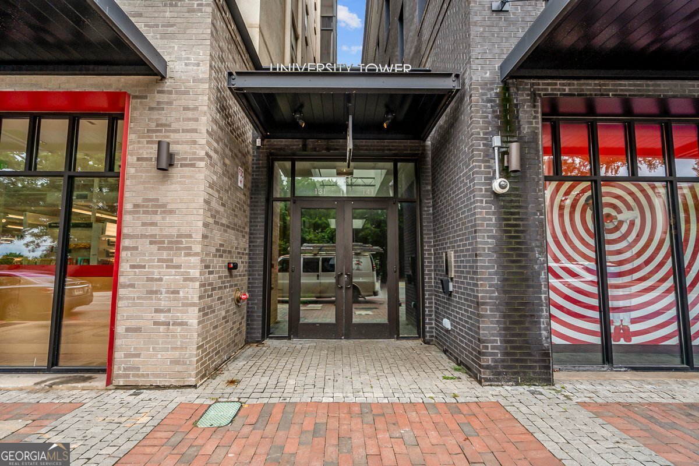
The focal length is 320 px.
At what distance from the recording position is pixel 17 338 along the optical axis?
406 centimetres

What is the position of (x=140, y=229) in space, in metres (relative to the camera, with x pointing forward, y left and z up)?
(3.66, 2.42, 0.04)

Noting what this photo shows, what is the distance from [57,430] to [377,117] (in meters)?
5.04

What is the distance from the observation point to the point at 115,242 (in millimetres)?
3930

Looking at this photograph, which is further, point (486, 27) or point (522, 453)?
point (486, 27)

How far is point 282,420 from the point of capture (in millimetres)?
2848

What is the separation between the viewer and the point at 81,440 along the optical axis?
252 cm

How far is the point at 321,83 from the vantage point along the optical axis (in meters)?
3.87

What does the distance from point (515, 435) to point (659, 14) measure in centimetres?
402

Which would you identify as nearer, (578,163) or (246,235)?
(578,163)

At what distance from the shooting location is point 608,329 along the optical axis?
4148 mm

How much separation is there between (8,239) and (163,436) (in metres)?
3.71

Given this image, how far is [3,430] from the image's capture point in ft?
8.65

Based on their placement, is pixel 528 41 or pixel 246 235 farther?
pixel 246 235

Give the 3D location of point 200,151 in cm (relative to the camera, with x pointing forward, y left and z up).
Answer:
(374, 177, 97)

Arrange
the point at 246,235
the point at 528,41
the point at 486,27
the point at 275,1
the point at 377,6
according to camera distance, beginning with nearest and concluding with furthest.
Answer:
1. the point at 528,41
2. the point at 486,27
3. the point at 246,235
4. the point at 275,1
5. the point at 377,6

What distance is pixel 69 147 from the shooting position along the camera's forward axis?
4160 millimetres

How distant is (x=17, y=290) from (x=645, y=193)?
8.54 metres

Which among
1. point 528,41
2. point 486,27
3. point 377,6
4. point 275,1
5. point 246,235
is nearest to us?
point 528,41

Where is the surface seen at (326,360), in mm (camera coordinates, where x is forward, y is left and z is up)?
(4402, 321, -1778)

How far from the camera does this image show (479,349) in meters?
3.68

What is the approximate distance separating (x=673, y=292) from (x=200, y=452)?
19.4 feet

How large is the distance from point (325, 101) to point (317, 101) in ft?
0.38
